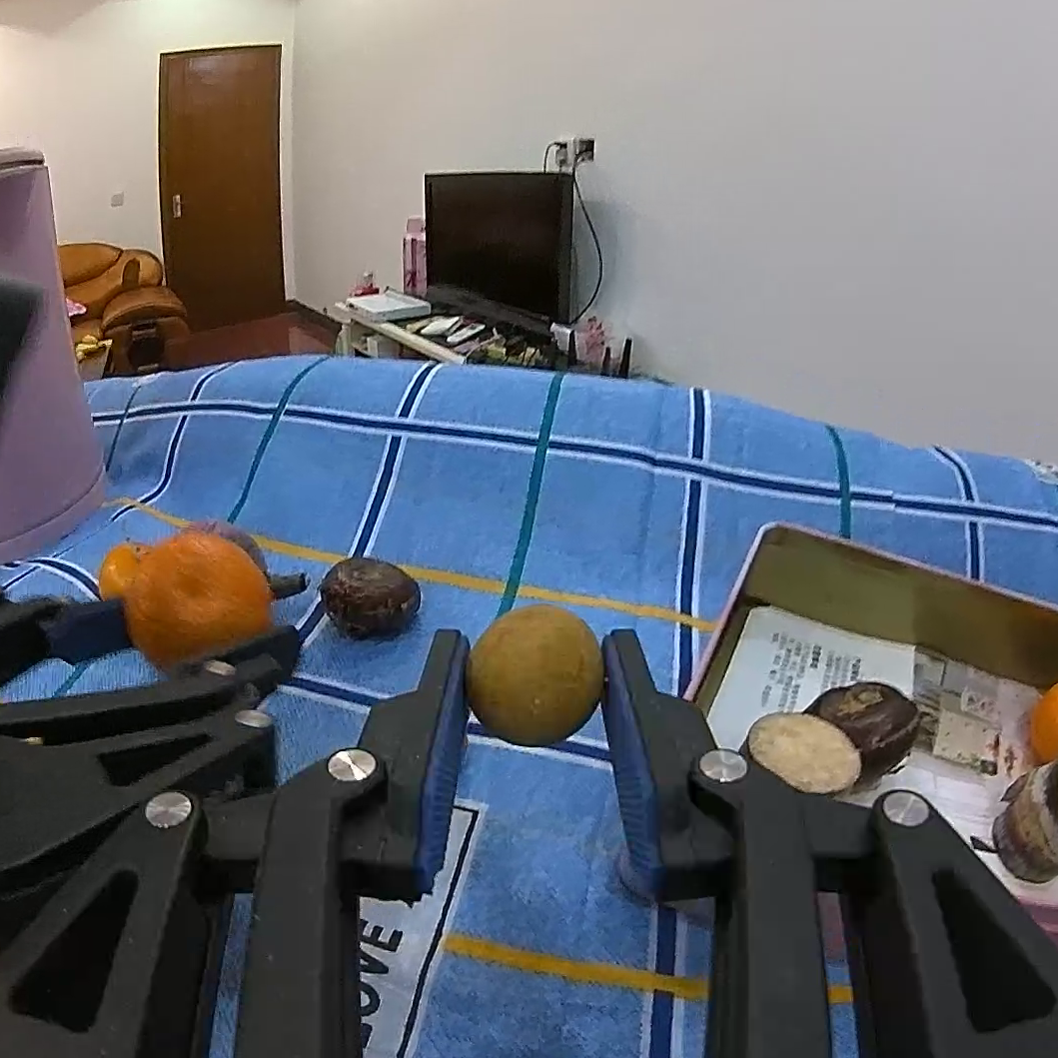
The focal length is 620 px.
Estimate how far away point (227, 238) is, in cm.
371.3
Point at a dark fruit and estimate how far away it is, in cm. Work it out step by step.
Pixel: (370, 597)
Opposite edges: (321, 597), (420, 597)
Apparent size = 420 - 321 = 99 px
Actual size: about 4.0 cm
Distance = focal length * actual size / apparent size = 620 * 4.0 / 99 = 25.1 cm
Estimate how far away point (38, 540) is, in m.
0.273
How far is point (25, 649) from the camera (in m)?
0.126
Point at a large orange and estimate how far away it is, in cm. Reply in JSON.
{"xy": [198, 597], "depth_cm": 15.1}
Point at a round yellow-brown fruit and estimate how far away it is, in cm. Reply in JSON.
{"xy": [535, 674], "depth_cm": 10.5}
